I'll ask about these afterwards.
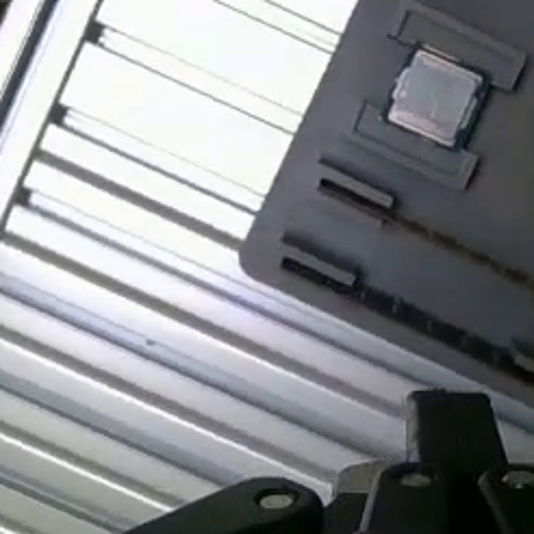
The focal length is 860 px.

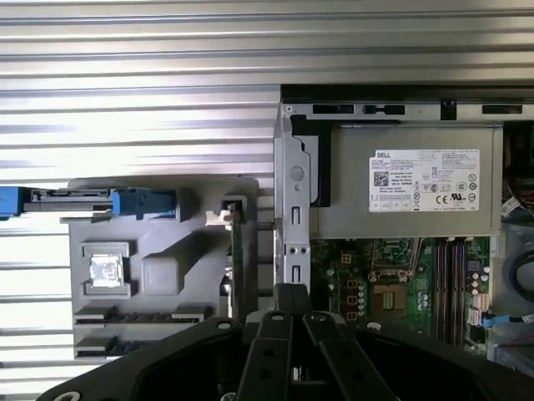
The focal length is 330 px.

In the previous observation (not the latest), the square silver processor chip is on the right.
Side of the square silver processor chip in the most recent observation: left.
